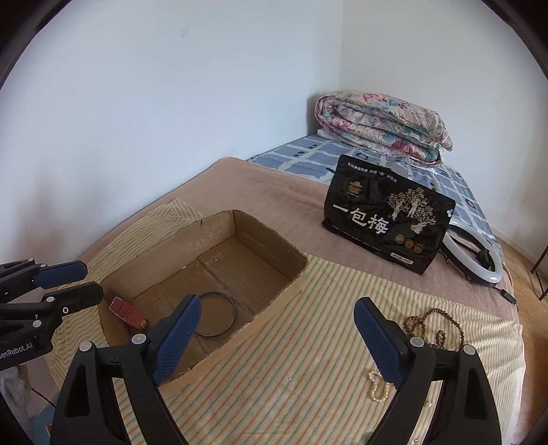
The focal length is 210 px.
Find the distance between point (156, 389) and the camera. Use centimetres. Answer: 4.6 cm.
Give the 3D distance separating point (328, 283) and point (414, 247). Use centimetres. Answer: 17.1 cm.
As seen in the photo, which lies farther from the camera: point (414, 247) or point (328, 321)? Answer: Point (414, 247).
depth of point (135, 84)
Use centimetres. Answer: 28.8 cm.
